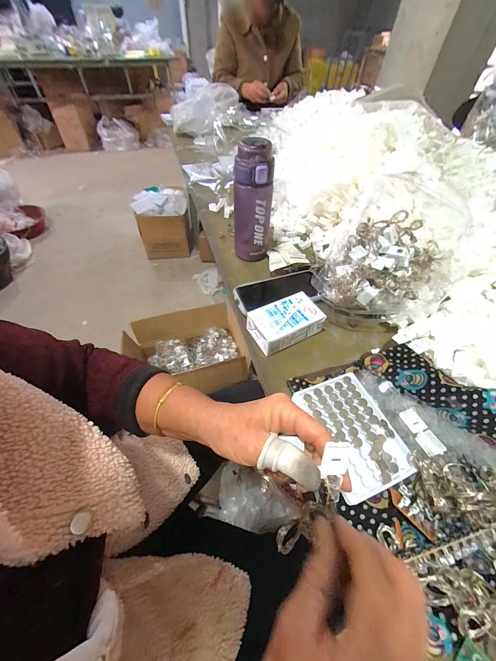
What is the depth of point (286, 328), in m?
0.386
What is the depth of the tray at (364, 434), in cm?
30.9
